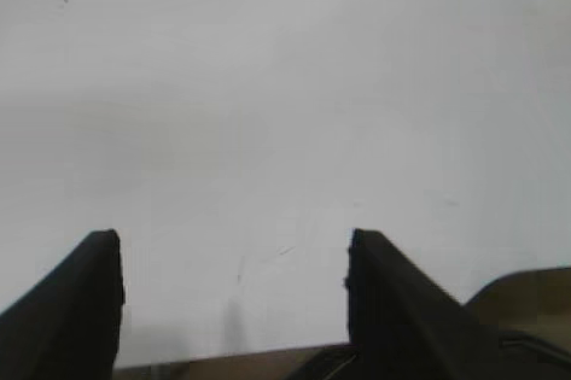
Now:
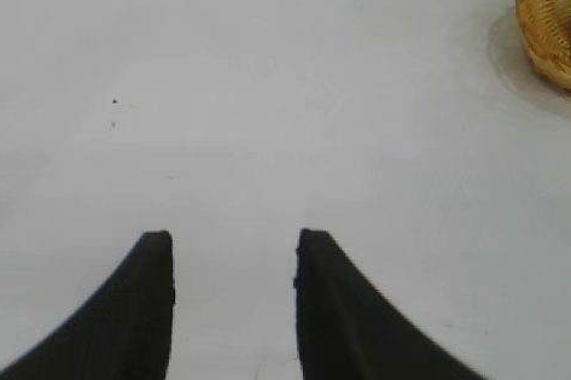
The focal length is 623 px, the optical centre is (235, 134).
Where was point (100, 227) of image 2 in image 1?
[63, 124]
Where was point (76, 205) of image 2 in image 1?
[33, 100]
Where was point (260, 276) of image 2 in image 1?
[244, 171]
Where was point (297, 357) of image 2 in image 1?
[287, 256]
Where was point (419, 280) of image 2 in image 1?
[417, 166]
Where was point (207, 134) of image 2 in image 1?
[176, 6]
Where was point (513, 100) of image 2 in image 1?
out of view
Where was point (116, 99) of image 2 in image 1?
out of view
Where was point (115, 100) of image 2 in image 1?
out of view
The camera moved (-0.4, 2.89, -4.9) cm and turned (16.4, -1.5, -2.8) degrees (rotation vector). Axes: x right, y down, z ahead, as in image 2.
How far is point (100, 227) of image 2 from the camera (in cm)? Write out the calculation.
Same point in image 1: (63, 124)
Lens distortion: small
Without the rotation = (63, 124) rotated by (-16.4, 1.5, 2.8) degrees = (71, 297)
Disparity in y = 297 - 227 = 70 px
Pixels from centre = 297 - 134 = 163 px
Depth = (focal length * move down - pixels from centre * move ahead) / disparity = (623 * 2.89 - 163 * (-4.9)) / 70 = (1800.47 - (-798.7)) / 70 = 2599.17 / 70 = 37.1 cm
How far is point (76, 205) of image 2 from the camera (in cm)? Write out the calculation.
Same point in image 1: (33, 100)
Lens distortion: small
Without the rotation = (33, 100) rotated by (-16.4, 1.5, 2.8) degrees = (44, 271)
Disparity in y = 271 - 205 = 66 px
Pixels from centre = 271 - 134 = 137 px
Depth = (focal length * move down - pixels from centre * move ahead) / disparity = (623 * 2.89 - 137 * (-4.9)) / 66 = (1800.47 - (-671.3)) / 66 = 2471.77 / 66 = 37.5 cm
